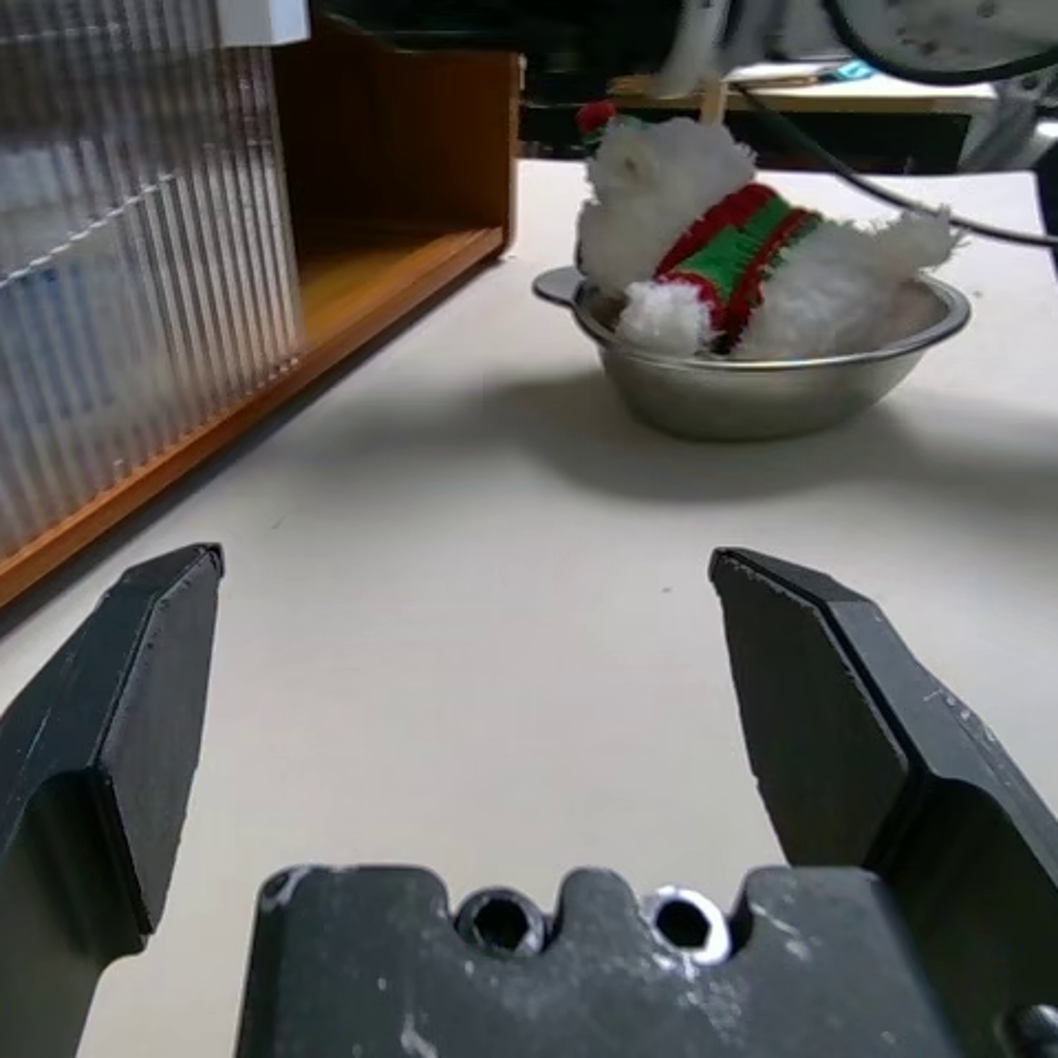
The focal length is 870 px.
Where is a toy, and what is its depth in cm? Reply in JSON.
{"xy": [724, 270], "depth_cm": 31.2}
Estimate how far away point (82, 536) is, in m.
0.266
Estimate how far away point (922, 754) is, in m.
0.069
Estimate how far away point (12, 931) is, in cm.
6.2
